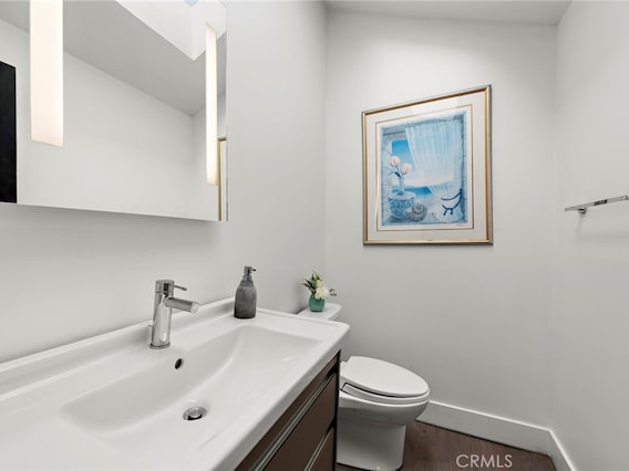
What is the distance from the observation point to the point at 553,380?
1587mm

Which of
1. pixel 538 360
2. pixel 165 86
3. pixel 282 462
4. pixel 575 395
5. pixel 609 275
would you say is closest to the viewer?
pixel 282 462

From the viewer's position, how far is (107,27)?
0.76 metres

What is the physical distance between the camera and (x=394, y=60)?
6.22ft

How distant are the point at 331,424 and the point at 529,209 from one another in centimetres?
146

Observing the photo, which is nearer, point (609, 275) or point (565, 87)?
point (609, 275)

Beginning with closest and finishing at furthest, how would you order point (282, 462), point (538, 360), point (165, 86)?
point (282, 462) < point (165, 86) < point (538, 360)

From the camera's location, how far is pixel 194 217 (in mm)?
979

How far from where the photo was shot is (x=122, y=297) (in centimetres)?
77

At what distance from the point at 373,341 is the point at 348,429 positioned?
1.85 feet

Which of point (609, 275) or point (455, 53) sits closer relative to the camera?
point (609, 275)

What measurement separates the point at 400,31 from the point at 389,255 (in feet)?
4.51

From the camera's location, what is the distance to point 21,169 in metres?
0.58

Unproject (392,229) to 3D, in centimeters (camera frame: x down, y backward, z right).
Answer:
(-4, -190, 48)

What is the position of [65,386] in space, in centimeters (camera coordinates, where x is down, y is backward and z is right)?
(28, -56, -47)

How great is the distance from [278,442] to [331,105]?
1993mm

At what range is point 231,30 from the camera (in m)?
1.19

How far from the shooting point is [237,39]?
4.00 ft

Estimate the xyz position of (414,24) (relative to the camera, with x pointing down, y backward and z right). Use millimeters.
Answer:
(-1256, -1833, 594)

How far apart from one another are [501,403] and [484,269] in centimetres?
73

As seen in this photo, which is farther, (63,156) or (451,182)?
(451,182)

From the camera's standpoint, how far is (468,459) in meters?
1.55

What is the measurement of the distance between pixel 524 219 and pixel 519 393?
0.92m
